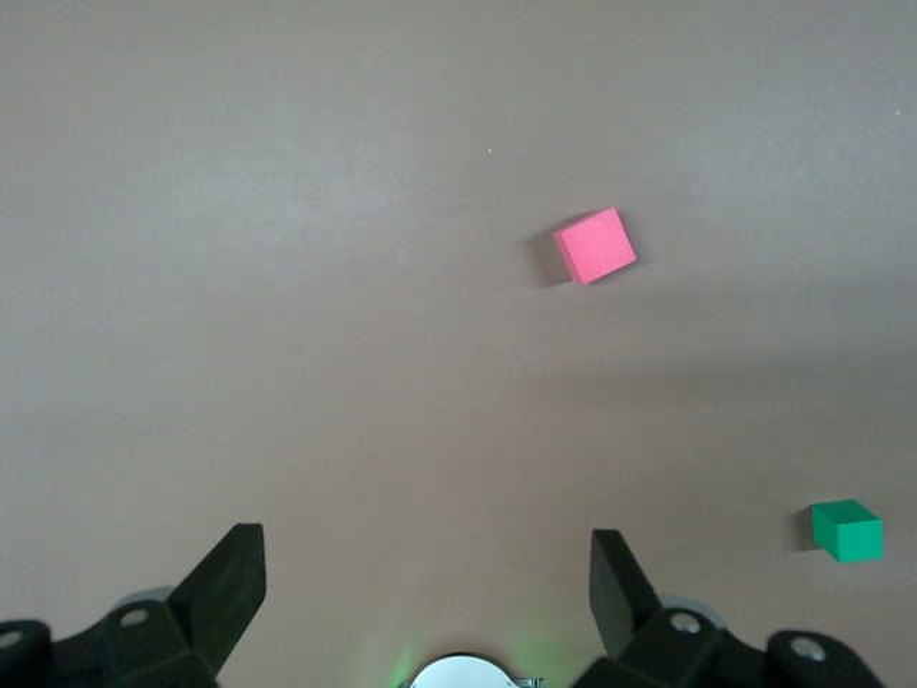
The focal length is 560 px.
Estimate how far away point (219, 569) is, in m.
0.124
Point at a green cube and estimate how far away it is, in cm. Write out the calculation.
Position in the image: (846, 529)
Endpoints: (845, 500), (849, 562)
Span in pixels = sqrt((849 - 845)**2 + (562 - 500)**2) = 62 px
Actual span ~ 7.1 cm
Depth = focal length * actual span / span in pixels = 560 * 7.1 / 62 = 64.1 cm
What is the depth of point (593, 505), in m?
0.685
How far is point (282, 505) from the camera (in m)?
0.697
